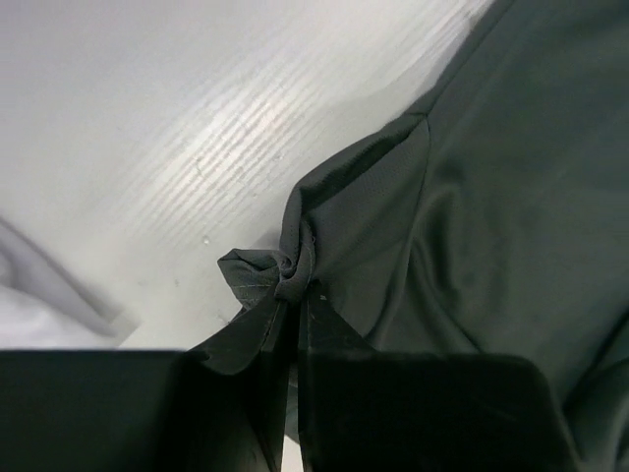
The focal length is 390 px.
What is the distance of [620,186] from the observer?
0.594ft

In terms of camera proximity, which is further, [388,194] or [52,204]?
[52,204]

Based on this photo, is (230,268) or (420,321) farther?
(420,321)

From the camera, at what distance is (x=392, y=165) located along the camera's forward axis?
0.168 m

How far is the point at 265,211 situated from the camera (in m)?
0.192

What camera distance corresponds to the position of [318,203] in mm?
154

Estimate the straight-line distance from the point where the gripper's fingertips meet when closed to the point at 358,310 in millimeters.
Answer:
53

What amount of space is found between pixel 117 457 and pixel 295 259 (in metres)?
0.107

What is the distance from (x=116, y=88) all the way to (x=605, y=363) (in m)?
0.282

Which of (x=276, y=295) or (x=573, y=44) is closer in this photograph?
(x=276, y=295)

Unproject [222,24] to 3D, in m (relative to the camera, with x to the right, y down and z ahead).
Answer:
(-0.040, -0.098, 0.172)

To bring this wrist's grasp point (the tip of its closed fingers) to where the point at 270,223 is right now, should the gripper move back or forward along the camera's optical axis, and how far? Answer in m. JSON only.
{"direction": "forward", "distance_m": 0.044}

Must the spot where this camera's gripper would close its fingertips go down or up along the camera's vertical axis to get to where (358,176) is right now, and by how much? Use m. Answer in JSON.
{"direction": "up", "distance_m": 0.045}

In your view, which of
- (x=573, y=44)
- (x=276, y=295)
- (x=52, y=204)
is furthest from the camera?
(x=52, y=204)

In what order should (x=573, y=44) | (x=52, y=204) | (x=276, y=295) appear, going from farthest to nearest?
1. (x=52, y=204)
2. (x=573, y=44)
3. (x=276, y=295)

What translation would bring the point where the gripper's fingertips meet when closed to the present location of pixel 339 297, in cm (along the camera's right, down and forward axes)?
(1.9, 0.9, 3.5)

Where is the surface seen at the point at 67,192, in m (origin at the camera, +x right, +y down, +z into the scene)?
(-0.124, -0.025, 0.194)

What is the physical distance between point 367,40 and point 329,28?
0.018 m

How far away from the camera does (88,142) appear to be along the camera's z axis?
187 mm

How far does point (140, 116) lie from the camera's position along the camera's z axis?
0.183m

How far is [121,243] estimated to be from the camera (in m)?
0.199

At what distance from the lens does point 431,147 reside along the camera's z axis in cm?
17.7

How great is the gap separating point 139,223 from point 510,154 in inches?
7.34

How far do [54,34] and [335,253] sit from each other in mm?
165

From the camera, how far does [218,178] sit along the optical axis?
0.620 ft

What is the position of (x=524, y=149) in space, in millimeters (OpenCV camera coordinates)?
(101, -44, 180)

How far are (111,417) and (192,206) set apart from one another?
0.171 metres
